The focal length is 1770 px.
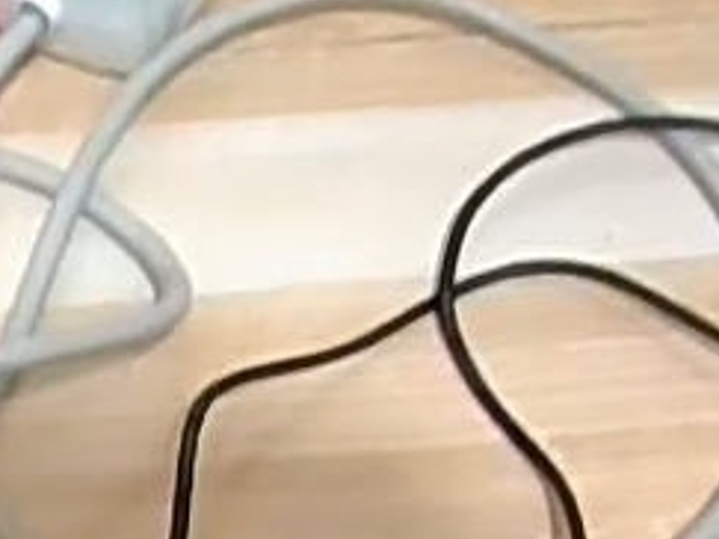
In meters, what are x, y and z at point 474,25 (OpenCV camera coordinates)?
(0.030, -0.063, 0.463)

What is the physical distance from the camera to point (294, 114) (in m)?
0.453

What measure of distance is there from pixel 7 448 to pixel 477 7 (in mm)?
173

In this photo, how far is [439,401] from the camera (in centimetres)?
39.3

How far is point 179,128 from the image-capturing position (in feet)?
1.461

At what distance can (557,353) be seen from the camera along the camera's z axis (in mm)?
400

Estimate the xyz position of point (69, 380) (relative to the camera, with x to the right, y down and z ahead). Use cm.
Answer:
(-6.5, 2.5, 39.4)

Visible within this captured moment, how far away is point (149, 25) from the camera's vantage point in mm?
427

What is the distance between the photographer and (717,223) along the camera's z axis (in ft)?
1.401

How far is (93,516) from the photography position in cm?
37.9

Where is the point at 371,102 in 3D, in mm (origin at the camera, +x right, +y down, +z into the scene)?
(3, -43, 456)

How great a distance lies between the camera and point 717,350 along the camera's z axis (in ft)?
1.330

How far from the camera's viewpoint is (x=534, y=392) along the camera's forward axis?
393 millimetres
